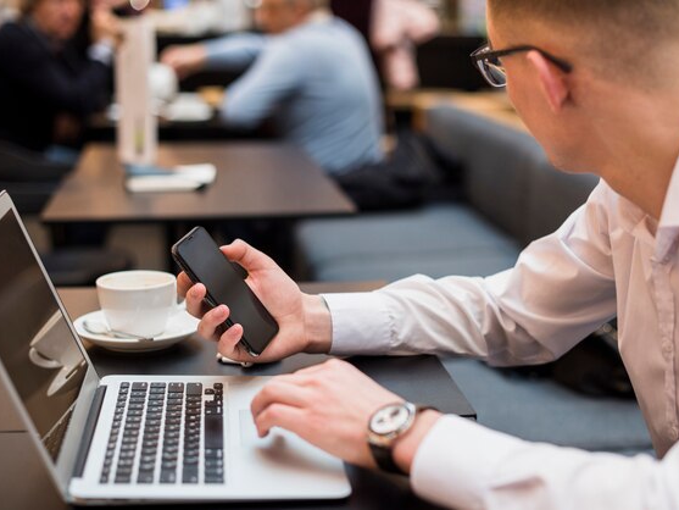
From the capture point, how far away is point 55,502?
0.95 metres

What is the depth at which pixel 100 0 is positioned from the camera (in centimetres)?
545

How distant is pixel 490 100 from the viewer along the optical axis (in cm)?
605

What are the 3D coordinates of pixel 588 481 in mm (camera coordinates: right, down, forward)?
(215, 196, 877)

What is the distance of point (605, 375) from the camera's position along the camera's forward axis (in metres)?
2.05

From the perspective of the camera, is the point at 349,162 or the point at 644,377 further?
the point at 349,162

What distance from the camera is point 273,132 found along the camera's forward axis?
445 centimetres

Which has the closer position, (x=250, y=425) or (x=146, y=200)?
(x=250, y=425)

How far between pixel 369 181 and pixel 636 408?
1.90 metres

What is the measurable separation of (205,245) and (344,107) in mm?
2778

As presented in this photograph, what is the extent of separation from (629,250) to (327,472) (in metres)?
0.53

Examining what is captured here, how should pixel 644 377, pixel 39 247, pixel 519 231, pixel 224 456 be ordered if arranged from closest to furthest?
pixel 224 456 < pixel 644 377 < pixel 519 231 < pixel 39 247

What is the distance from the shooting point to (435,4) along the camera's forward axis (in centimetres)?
710

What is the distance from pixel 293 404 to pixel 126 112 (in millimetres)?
2046

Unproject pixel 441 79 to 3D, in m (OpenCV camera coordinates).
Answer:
(0.71, -1.21, 6.99)

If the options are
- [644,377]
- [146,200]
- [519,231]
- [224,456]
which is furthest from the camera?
[519,231]

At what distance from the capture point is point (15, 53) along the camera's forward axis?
4.01 m

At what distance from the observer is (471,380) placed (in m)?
2.08

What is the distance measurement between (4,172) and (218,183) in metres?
1.05

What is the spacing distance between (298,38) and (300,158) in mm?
663

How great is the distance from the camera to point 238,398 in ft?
3.78

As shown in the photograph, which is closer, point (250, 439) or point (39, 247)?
point (250, 439)

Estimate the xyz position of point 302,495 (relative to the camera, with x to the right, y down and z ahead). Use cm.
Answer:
(-3, 22, 94)
